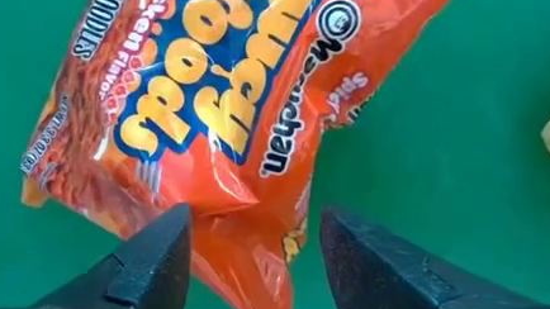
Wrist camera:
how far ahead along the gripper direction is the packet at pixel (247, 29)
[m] approximately 0.026 metres
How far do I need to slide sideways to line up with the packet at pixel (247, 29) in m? left by 0.005 metres
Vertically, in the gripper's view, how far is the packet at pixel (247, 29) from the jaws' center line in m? up by 0.049 metres
